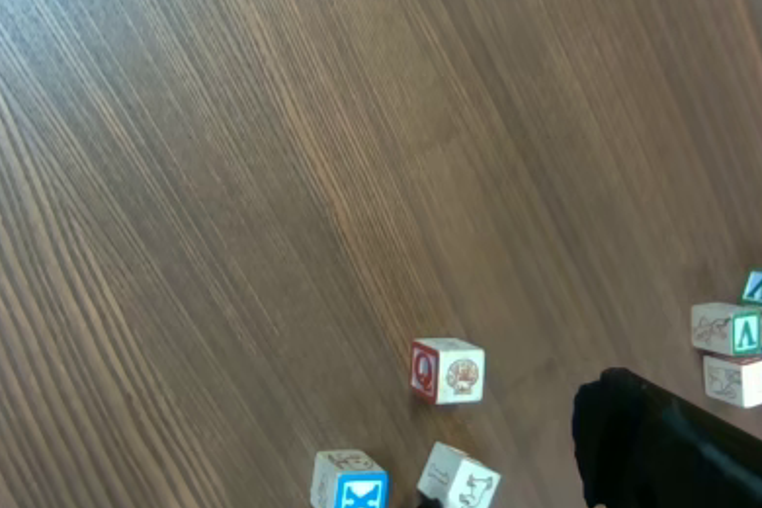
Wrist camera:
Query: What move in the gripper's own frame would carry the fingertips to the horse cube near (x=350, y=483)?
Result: right: 33 millimeters, down: 214 millimeters, forward: 155 millimeters
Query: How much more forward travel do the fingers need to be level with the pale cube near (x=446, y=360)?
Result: 200 millimeters
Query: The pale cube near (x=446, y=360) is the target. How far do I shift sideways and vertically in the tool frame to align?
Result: right: 88 millimeters, down: 172 millimeters
